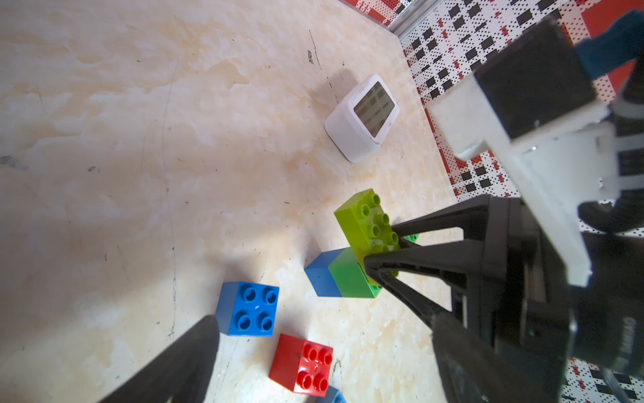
Estimate the distance between the fingertips and the green square brick at (350, 280).
Answer: 4.1 inches
Please find the distance between the blue brick at (319, 275) and the gripper's fingertips.
Answer: 5.1 inches
